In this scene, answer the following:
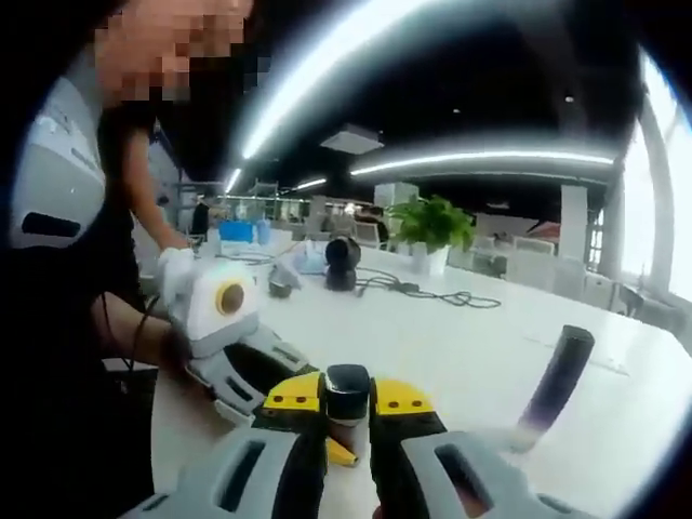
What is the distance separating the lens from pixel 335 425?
0.105 m

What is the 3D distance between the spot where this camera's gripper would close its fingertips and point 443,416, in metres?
0.135

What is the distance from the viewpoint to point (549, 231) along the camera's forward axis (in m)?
3.236

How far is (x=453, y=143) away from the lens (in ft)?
10.313

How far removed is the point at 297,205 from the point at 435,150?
330.1 centimetres

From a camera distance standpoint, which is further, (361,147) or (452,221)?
(361,147)

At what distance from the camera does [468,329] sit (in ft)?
1.317

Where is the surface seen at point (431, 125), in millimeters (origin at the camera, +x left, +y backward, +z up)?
(-1117, -2806, 2097)

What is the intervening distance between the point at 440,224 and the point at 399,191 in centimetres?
377.7

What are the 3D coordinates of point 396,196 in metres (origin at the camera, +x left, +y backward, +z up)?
(-0.769, -4.262, 1.377)

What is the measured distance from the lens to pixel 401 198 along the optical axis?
4.307 metres

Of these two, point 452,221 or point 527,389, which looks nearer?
point 527,389

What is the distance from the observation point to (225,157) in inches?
161.88

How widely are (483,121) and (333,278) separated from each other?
3.213 meters

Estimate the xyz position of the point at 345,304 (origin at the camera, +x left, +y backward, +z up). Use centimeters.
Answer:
(2.4, -49.4, -8.1)

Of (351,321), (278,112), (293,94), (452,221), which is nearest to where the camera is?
(351,321)

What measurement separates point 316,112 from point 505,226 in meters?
4.040

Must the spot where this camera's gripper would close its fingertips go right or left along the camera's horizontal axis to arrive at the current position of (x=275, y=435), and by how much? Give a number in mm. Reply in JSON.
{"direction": "left", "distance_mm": 36}

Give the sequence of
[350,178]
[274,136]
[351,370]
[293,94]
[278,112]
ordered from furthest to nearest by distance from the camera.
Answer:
1. [350,178]
2. [274,136]
3. [278,112]
4. [293,94]
5. [351,370]

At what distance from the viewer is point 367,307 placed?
0.489 metres

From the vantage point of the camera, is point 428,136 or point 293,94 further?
point 428,136

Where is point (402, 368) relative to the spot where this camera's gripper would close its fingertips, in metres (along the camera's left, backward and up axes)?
(-0.049, -0.147, -0.076)

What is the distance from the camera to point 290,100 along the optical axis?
2.410 meters

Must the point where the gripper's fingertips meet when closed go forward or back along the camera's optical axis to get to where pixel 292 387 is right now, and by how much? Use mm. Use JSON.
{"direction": "back", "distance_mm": 41}

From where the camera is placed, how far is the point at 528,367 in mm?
256

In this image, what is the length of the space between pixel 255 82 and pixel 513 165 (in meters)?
4.226

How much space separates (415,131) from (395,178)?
5.231 feet
